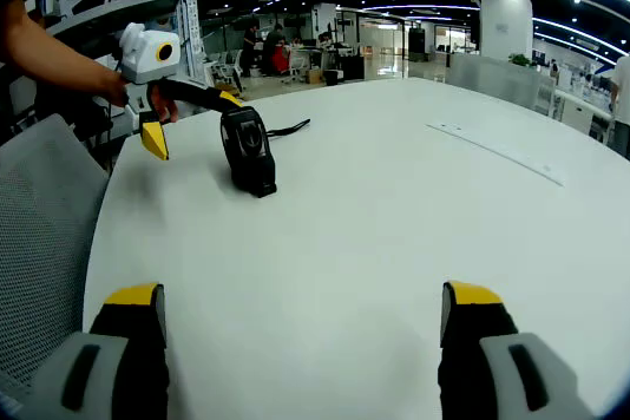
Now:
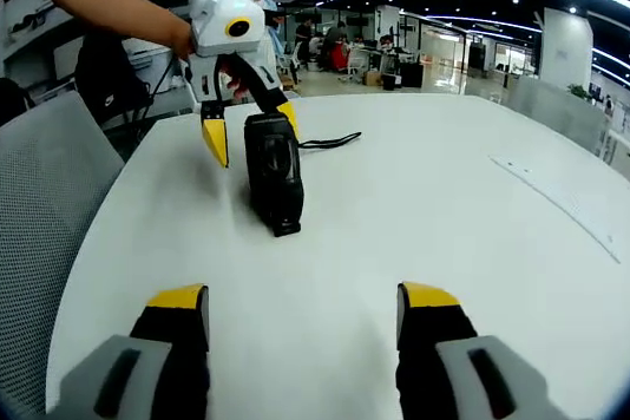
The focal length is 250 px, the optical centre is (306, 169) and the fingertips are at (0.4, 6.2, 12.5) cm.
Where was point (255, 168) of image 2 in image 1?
[232, 150]
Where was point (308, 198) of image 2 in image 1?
[278, 170]
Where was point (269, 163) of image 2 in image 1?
[247, 141]
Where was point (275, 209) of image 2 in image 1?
[253, 179]
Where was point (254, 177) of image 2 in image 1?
[231, 159]
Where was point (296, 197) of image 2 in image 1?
[269, 166]
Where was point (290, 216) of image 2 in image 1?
[267, 180]
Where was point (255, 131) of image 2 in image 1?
[232, 121]
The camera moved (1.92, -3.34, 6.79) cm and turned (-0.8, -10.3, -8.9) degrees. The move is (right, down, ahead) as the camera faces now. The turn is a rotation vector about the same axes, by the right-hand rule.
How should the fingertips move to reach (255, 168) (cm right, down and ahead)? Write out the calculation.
Same point in image 1: (232, 150)
Lens distortion: small
Corrected for the turn = (232, 150) rotated by (0.8, 10.3, 8.9) degrees = (283, 140)
Parallax in x = 283 - 255 = 28 px
Pixels from centre = 283 - 306 = -23 px
Depth = (focal length · move right - pixels from centre · move ahead) / parallax = (250 · 1.92 - (-23) · 6.79) / 28 = (480 - (-156.17)) / 28 = 636.17 / 28 = 22.7 cm
Right of the camera = (x - centre x) · depth / focal length = (255 - 306) · 22.7 / 250 = -4.6 cm
Down from the camera = (y - centre y) · depth / focal length = (168 - 169) · 22.7 / 250 = -0.1 cm
From the fingertips = (right, down, depth) - fingertips = (-4.6, -0.1, 22.7) - (0.4, 6.2, 12.5) = (-5.0, -6.3, 10.2) cm
Is that point where the fingertips would close? no
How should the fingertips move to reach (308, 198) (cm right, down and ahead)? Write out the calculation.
Same point in image 1: (278, 170)
Lens distortion: small
Corrected for the turn = (278, 170) rotated by (0.8, 10.3, 8.9) degrees = (323, 166)
Parallax in y = 166 - 198 = -32 px
Pixels from centre = 166 - 169 = -3 px
Depth = (focal length · move down - pixels from centre · move ahead) / parallax = (250 · (-3.34) - (-3) · 6.79) / (-32) = (-835 - (-20.37)) / (-32) = -814.63 / (-32) = 25.5 cm
Right of the camera = (x - centre x) · depth / focal length = (308 - 306) · 25.5 / 250 = 0.2 cm
Down from the camera = (y - centre y) · depth / focal length = (198 - 169) · 25.5 / 250 = 3.0 cm
From the fingertips = (right, down, depth) - fingertips = (0.2, 3.0, 25.5) - (0.4, 6.2, 12.5) = (-0.2, -3.2, 13.0) cm
Is that point where the fingertips would close? no
